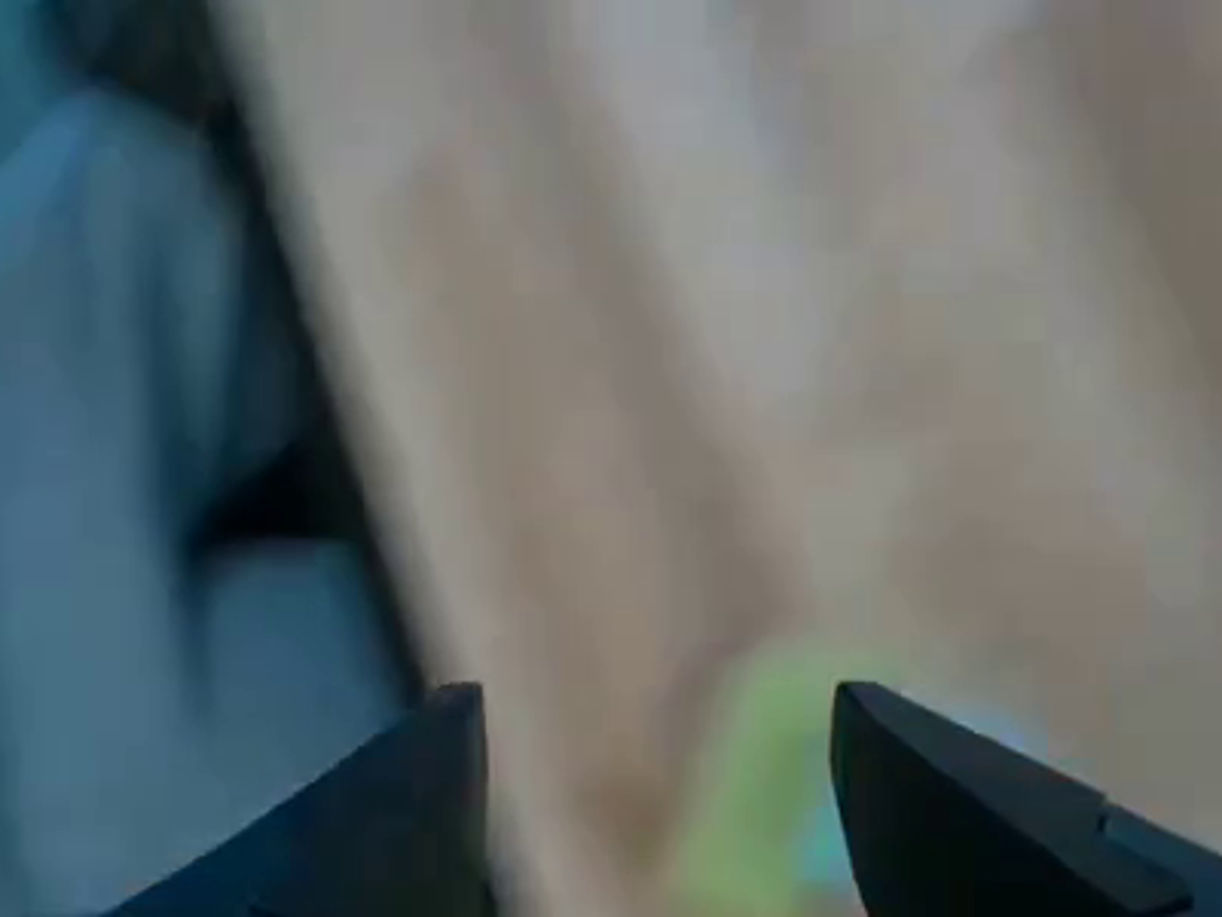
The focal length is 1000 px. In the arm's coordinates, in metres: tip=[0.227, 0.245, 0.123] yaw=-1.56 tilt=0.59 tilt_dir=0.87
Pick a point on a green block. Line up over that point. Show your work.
Green block: at (759, 787)
Spot straight below the gripper: (885, 643)
Gap right in the image ~ -0.028 m
Gap up in the image ~ -0.035 m
Image right, in the arm's axes = (cos(yaw), sin(yaw)) = (cos(-1.56), sin(-1.56)) = (0.011, -1.000)
Image up, in the arm's axes = (-sin(yaw), cos(yaw)) = (1.000, 0.011)
Move = gap right * image right + gap up * image up = -0.028 * (0.011, -1.000) + (-0.035) * (1.000, 0.011) = (-0.035, 0.028) m
New position = tip + move = (0.227, 0.245) + (-0.035, 0.028) = (0.192, 0.273) m
Length of the move = sqrt((-0.035)**2 + 0.028**2) = 0.045 m
Lined up already (within 0.02 m)? 0.045 >= 0.02, so no
